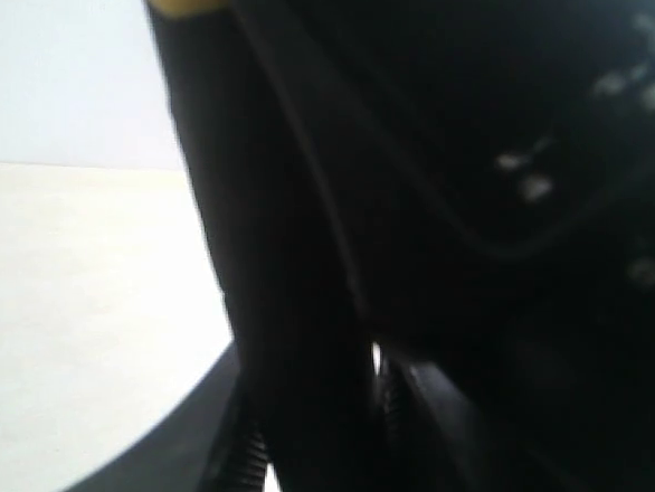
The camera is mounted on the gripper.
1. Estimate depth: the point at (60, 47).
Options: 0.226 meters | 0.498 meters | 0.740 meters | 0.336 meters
0.498 meters
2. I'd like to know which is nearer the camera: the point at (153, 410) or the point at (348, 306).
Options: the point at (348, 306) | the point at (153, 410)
the point at (348, 306)
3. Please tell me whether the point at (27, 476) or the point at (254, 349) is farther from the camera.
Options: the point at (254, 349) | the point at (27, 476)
the point at (27, 476)
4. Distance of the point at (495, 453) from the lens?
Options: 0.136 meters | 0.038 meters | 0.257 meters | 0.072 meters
0.072 meters
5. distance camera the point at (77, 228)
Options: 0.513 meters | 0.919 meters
0.513 meters
